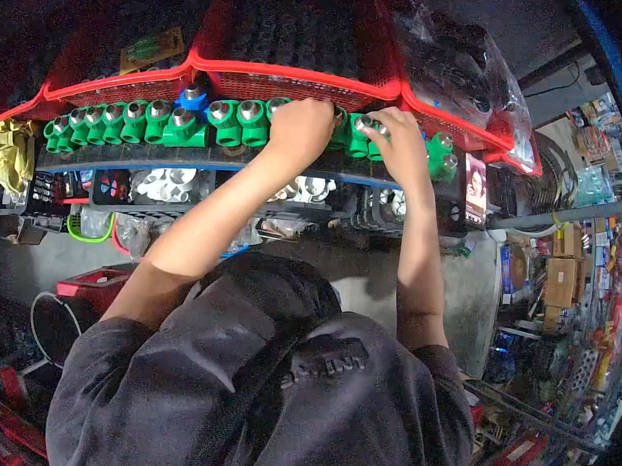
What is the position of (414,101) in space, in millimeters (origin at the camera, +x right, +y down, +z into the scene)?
(146, -178, 294)

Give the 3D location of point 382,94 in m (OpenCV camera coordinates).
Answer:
(0.100, -0.182, 0.291)

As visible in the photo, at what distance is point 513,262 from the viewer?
1602 mm

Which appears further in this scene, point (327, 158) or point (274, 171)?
point (327, 158)

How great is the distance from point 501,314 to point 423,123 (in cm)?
216.4

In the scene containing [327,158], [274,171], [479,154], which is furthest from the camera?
[479,154]

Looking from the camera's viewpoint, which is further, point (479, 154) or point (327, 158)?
point (479, 154)

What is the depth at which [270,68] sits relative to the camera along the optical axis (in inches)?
9.52

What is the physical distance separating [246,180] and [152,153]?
7.57 inches

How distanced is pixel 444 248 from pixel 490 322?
137.7 cm

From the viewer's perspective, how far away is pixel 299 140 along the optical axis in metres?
0.259

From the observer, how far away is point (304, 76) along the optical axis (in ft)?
0.832

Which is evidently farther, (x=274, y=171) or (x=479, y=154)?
(x=479, y=154)

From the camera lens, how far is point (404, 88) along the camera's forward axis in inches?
11.51

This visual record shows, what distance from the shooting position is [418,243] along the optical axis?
325mm

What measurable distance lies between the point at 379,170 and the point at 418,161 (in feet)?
0.353

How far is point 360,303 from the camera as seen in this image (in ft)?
4.514

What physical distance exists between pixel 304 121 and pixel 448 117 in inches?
8.57

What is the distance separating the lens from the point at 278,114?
261mm

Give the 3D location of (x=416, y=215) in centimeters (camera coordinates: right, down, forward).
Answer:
(13.9, -2.3, 31.2)

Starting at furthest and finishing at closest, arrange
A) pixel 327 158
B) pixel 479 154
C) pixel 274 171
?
pixel 479 154 > pixel 327 158 > pixel 274 171

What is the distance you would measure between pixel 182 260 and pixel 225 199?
0.084 m

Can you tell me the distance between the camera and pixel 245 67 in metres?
0.237
